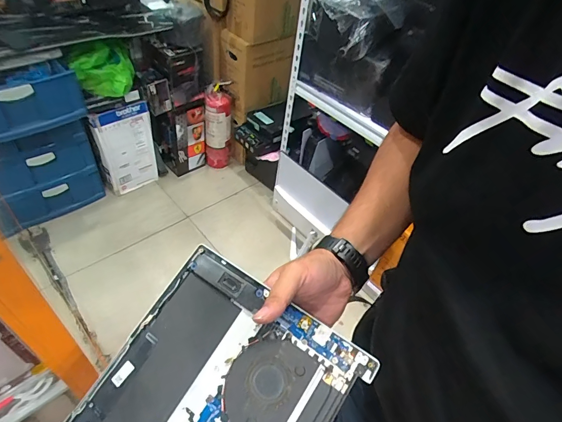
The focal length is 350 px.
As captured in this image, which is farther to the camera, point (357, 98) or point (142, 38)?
point (142, 38)

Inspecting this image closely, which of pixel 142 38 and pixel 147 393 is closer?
pixel 147 393

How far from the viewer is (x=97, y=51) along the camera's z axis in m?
1.347

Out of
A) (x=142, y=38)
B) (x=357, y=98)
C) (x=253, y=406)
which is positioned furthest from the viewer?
(x=142, y=38)

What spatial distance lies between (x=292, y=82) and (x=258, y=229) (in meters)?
0.775

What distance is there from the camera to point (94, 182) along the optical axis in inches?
66.47

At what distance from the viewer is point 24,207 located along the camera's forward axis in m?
1.485

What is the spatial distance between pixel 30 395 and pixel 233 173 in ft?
5.511

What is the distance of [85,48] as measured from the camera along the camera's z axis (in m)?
1.296

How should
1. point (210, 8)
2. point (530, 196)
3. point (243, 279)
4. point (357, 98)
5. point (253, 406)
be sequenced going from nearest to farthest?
point (530, 196)
point (253, 406)
point (243, 279)
point (357, 98)
point (210, 8)

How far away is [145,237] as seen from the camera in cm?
162.9

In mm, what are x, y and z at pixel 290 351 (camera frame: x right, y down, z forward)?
(8, 130, 330)

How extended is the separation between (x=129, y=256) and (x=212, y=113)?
2.639 feet

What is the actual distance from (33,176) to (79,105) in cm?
37.7

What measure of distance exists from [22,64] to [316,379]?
143.6 cm

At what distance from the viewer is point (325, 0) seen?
3.389 ft

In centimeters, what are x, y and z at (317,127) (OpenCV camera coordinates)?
(15.8, -37.1, 158.2)

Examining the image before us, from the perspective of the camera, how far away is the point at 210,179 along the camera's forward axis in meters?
1.971

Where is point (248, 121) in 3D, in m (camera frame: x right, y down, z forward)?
(-0.172, -0.455, 1.800)

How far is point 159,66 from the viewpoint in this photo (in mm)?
1650

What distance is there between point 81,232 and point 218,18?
1.201 m

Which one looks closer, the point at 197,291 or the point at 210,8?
the point at 197,291

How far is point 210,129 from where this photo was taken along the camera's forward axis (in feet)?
6.004
